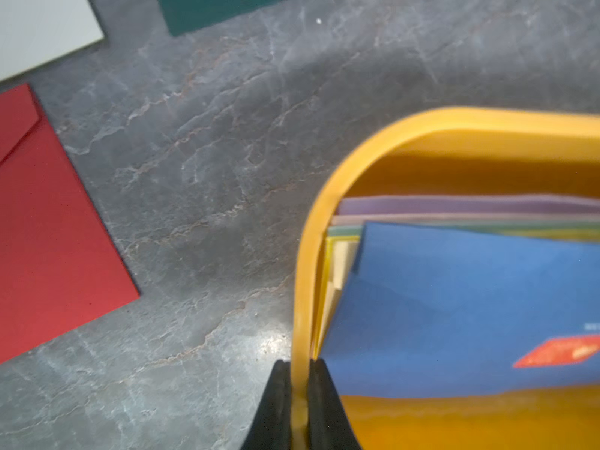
**Pixel x=251, y=121 is how far from the camera? A rough figure will do. Don't use digits.**
Thirteen centimetres.

**Camera-to-pixel x=231, y=250 range? A rough figure will do. Don't use digits.**
Fourteen centimetres.

**For this image, is pixel x=180, y=176 less than 6.7 centimetres away from the camera? Yes or no?**
No.

**Say whether pixel x=283, y=168 is located less than 7 centimetres from the camera that shot this. Yes or no?**
No.

**Depth estimate for pixel x=380, y=23, please. A rough figure will do. Don't use digits.**
Thirteen centimetres.

**Give me the direct distance from pixel x=180, y=176 to pixel x=110, y=153. A rough figure will do. Don't use digits.**
Four centimetres.

**What's the distance to pixel x=108, y=369 from the camera position? A rough figure will do. Don't use digits.**
Fourteen centimetres.

